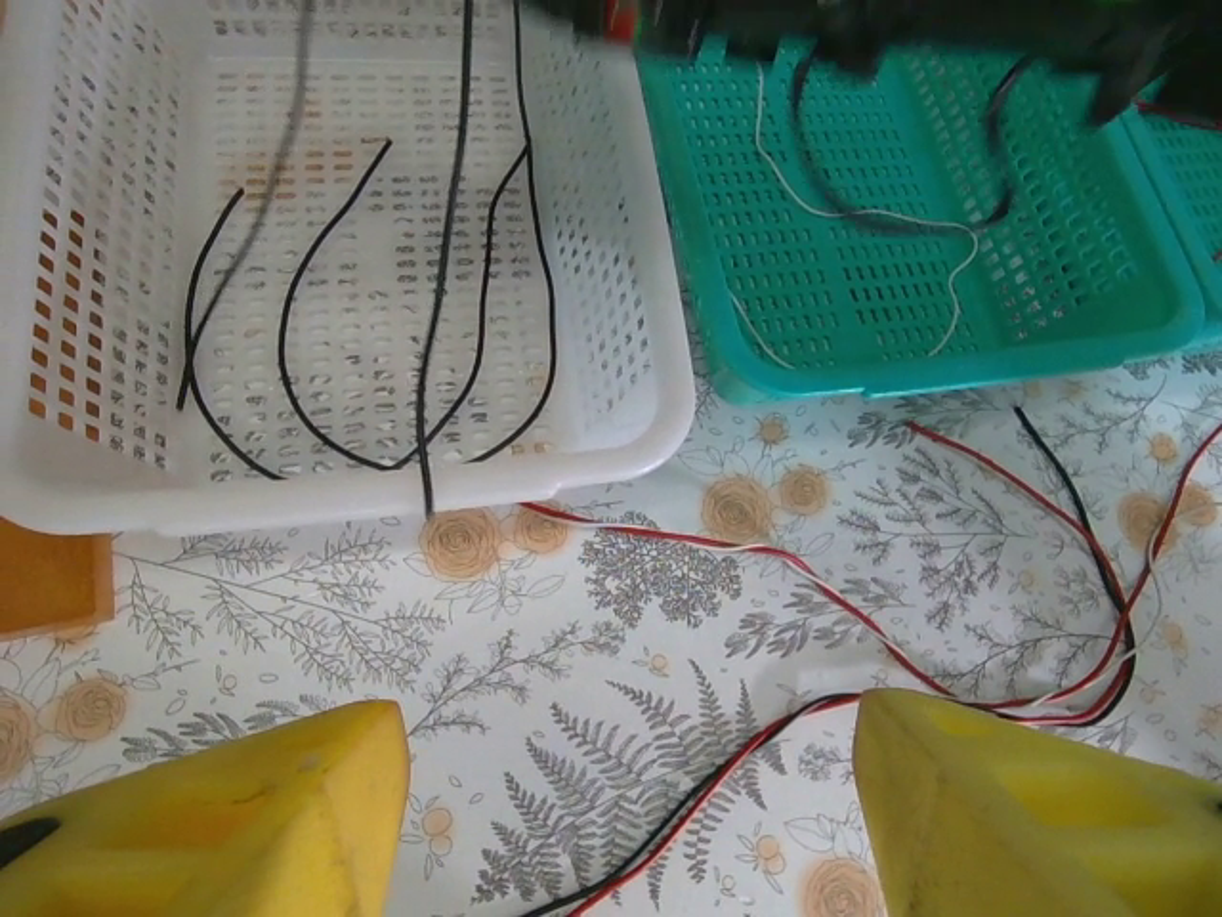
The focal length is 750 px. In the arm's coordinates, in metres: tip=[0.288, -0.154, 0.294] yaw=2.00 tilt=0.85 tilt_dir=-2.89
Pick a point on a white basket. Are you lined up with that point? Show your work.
White basket: pixel (142, 106)
Going straight down, the gripper lands at: (517, 748)
Offset right in the image ≈ -0.205 m
Offset up in the image ≈ 0.306 m
Image right, in the arm's axes = (cos(yaw), sin(yaw)) = (cos(2.00), sin(2.00)) = (-0.416, 0.909)
Image up, in the arm's axes = (-sin(yaw), cos(yaw)) = (-0.909, -0.416)
Move = offset right × image right + offset up × image up = -0.205 × (-0.416, 0.909) + 0.306 × (-0.909, -0.416) = (-0.193, -0.314) m
Goal = tip + move = (0.288, -0.154) + (-0.193, -0.314) = (0.095, -0.468) m
Distance to move = √((-0.193)² + (-0.314)²) = 0.369 m
Lined up (within 0.02 m)? 0.369 ≥ 0.02, so no
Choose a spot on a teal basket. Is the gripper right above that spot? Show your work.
Teal basket: pixel (1079, 285)
Going straight down, the gripper lands at: (517, 748)
Offset right in the image ≈ 0.304 m
Offset up in the image ≈ 0.240 m
Image right, in the arm's axes = (cos(yaw), sin(yaw)) = (cos(2.00), sin(2.00)) = (-0.416, 0.909)
Image up, in the arm's axes = (-sin(yaw), cos(yaw)) = (-0.909, -0.416)
Move = offset right × image right + offset up × image up = 0.304 × (-0.416, 0.909) + 0.240 × (-0.909, -0.416) = (-0.345, 0.176) m
Goal = tip + move = (0.288, -0.154) + (-0.345, 0.176) = (-0.057, 0.022) m
Distance to move = √((-0.345)² + 0.176²) = 0.387 m
Lined up (within 0.02 m)? 0.387 ≥ 0.02, so no
